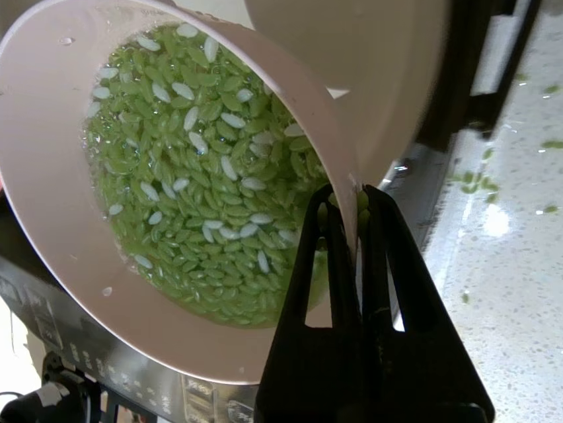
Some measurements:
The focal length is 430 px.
Estimate the true distance between the surface at 246,277 and the surface at 202,312. Measure in centimetres. Leave out the unit.
3.4
what depth is the surface at 313,48 at
Measure in centimetres. Leave out the unit.
29.3
How much is the distance from the surface at 313,48 to the surface at 471,185 in centimetres? Leave out the unit.
14.8
Which of the two, the surface at 246,277 or the surface at 471,185, is further from the camera?
surface at 471,185
does the camera sit more than 10 centimeters from the surface at 542,166
Return a boolean.
True
camera to the surface at 509,28 distance pls
Measure in centimetres. Leave out the unit.
25.8
How distant is the surface at 244,178 from the surface at 509,28 in centimetres? Leave out the unit.
21.1
